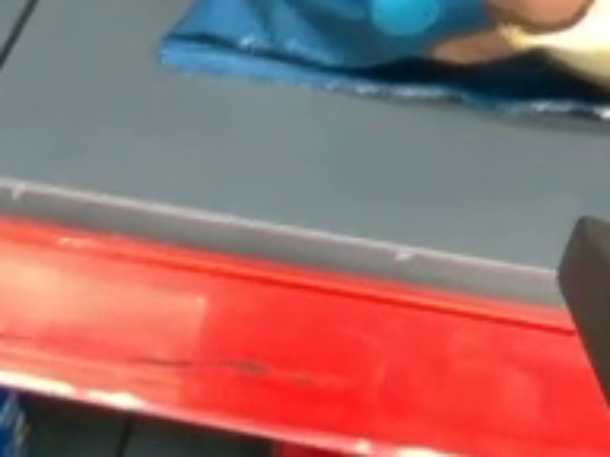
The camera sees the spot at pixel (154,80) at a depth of 27.6 centimetres.
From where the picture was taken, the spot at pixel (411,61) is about 27.8 centimetres away.
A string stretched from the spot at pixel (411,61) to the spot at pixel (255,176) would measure 5.5 centimetres.
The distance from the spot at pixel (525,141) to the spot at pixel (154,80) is 9.5 centimetres.
